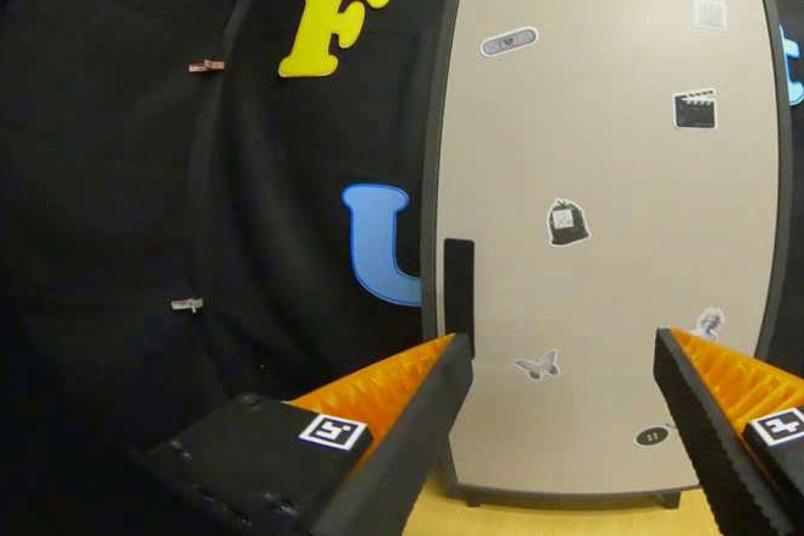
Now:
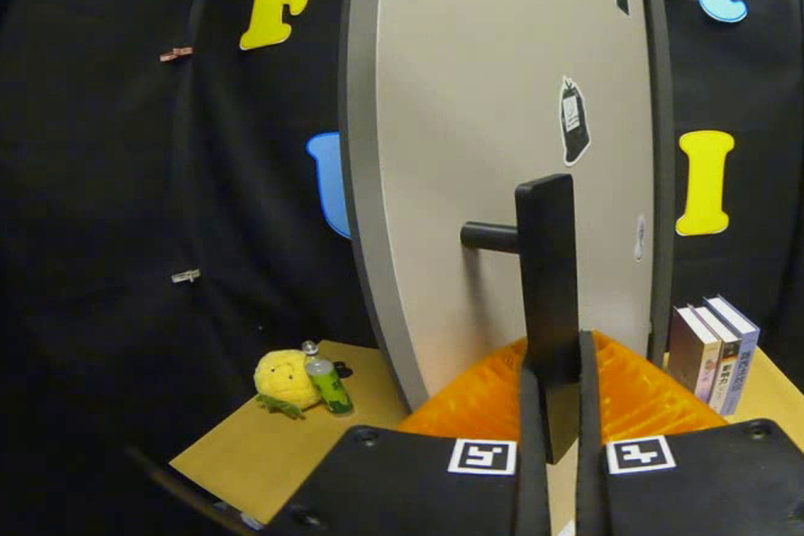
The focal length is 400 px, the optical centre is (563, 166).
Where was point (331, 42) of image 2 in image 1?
[382, 82]
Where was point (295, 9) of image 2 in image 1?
[345, 40]
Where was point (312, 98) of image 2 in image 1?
[354, 141]
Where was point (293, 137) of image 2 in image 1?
[327, 180]
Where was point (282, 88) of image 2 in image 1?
[320, 124]
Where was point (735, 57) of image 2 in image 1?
hidden
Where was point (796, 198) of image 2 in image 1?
out of view
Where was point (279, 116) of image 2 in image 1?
[314, 155]
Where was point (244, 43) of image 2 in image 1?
[283, 69]
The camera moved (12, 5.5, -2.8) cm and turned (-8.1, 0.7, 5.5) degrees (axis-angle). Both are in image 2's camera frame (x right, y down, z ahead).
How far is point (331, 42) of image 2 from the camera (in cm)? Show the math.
Match in image 1: (382, 82)
Lens distortion: too large to triangulate
Estimated depth ≈ 82.1 cm
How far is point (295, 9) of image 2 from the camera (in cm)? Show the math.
Match in image 1: (345, 40)
Lens distortion: too large to triangulate
Estimated depth ≈ 80.0 cm
